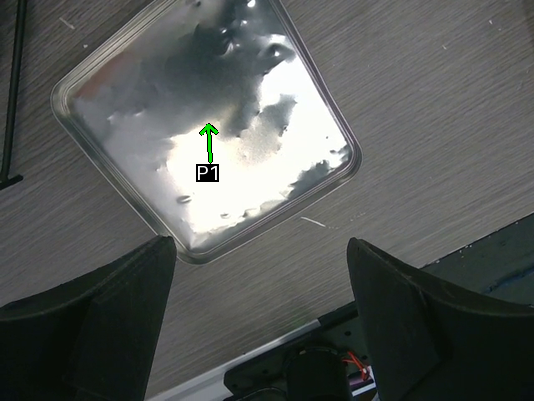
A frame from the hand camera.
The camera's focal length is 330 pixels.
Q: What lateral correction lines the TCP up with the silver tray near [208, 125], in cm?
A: left by 4.3 centimetres
